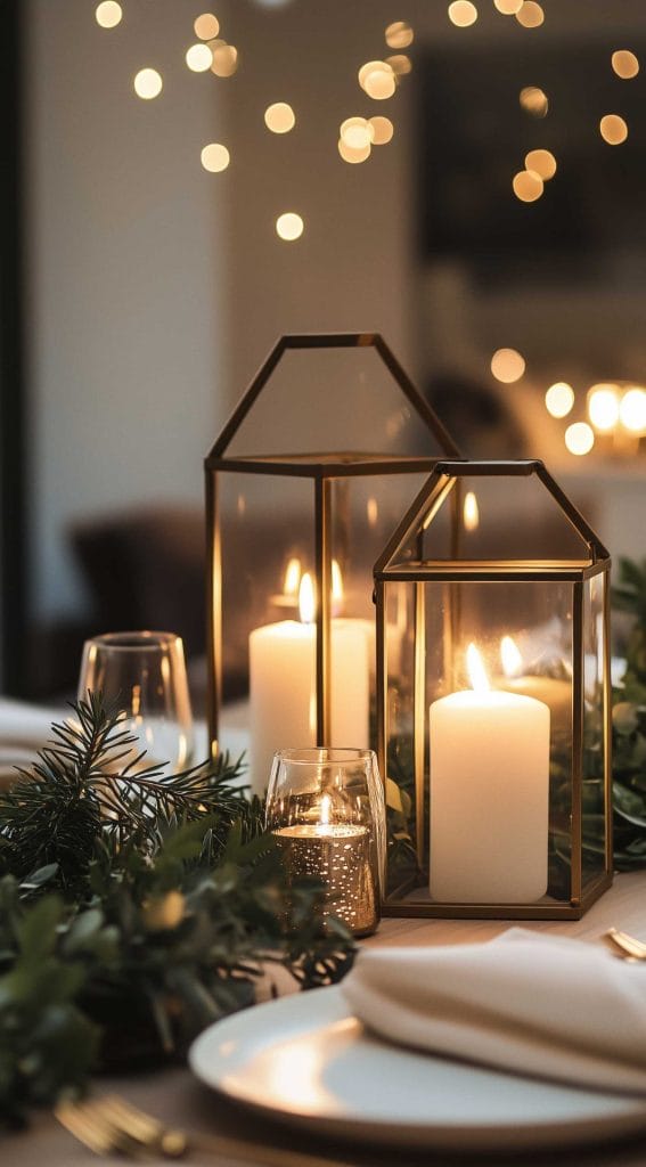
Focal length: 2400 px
To pick up the white pillar candle at 490,797, how wide is it across? Answer in m. Leave out the unit.
0.07
Teleop here, how wide is the mercury glass votive holder so I can set the jaws? Answer in m. Leave out the unit.
0.06
Could you tell me the width of the lantern metal frame at 493,572? Answer in m. Leave out the unit.
0.13
What's the distance to the white pillar candle at 490,797 from the camera position? Answer in m. Leave out the unit.
1.35
What's the end-to-end length of the lantern metal frame at 493,572? Answer in m. Leave out the unit.
0.26
If I drew a straight line from the lantern metal frame at 493,572 to the white pillar candle at 490,797, how long would it be? Answer in m. Leave out the unit.
0.13
Regardless of distance from the camera, is the white pillar candle at 490,797 or the mercury glass votive holder bigger?
white pillar candle
Work out how far the lantern glass panel at 594,726 is from the camera's viewpoint. Answer in m. Leave out the unit.
1.42
